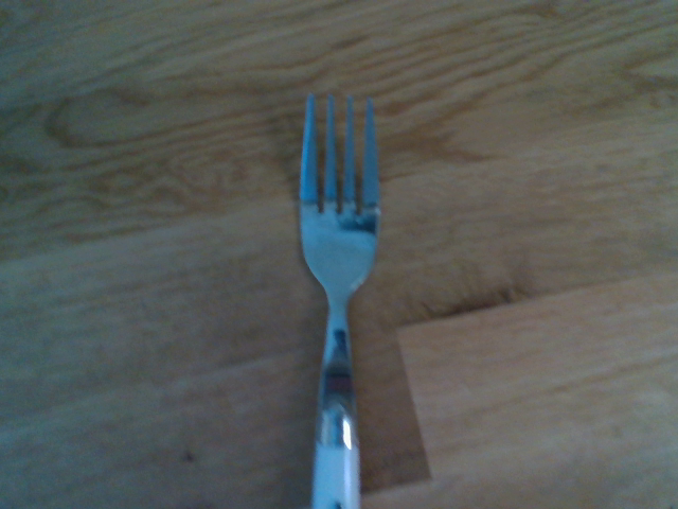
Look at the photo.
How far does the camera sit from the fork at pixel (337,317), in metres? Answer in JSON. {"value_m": 0.224}
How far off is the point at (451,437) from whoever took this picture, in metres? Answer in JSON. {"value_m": 0.225}
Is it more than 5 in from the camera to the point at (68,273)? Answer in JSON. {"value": true}
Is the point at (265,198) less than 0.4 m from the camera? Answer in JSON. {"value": true}
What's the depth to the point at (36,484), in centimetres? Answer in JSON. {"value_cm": 22.4}
